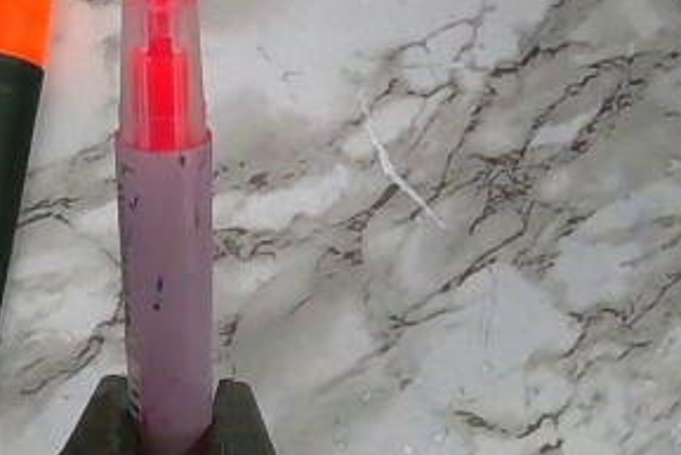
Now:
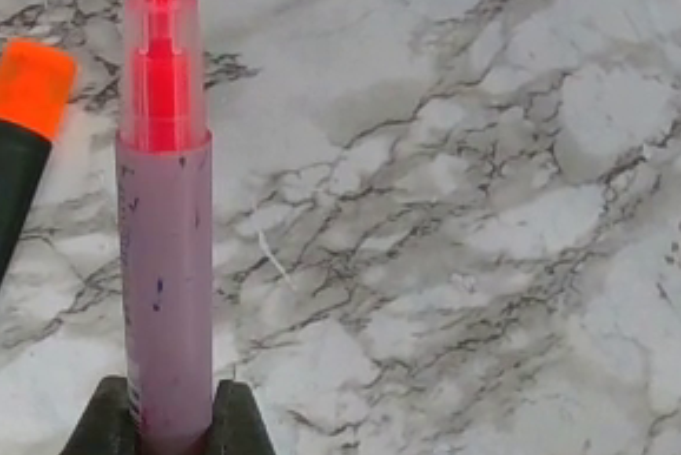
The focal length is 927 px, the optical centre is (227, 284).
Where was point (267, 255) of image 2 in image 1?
[395, 182]
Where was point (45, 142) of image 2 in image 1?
[31, 68]
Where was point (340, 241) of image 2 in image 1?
[500, 141]
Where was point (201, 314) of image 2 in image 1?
moved
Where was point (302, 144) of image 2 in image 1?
out of view
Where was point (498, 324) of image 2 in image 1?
out of view
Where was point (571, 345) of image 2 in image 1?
out of view
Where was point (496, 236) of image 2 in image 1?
out of view
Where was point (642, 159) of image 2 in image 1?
out of view
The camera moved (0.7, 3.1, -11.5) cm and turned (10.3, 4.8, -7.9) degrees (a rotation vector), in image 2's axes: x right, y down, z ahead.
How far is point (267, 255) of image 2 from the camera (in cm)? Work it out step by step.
Same point in image 1: (395, 182)
Lens distortion: small
With the camera's turn undone = (395, 182) rotated by (-10.3, -4.8, 7.9) degrees = (316, 367)
Parallax in y = 367 − 255 = 112 px
Pixels from centre = 367 − 284 = 83 px
Depth = (focal length × move down − pixels from centre × move ahead) / parallax = (927 × 3.1 − 83 × (-11.5)) / 112 = (2873.7 − (-954.5)) / 112 = 3828.2 / 112 = 34.2 cm
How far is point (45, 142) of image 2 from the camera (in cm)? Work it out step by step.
Same point in image 1: (31, 68)
Lens distortion: small
With the camera's turn undone = (31, 68) rotated by (-10.3, -4.8, 7.9) degrees = (-25, 206)
Parallax in x = -25 − 45 = -70 px
Pixels from centre = -25 − 227 = -252 px
Depth = (focal length × move right − pixels from centre × move ahead) / parallax = (927 × 0.7 − (-252) × (-11.5)) / (-70) = (648.9 − 2898) / (-70) = -2249.1 / (-70) = 32.1 cm
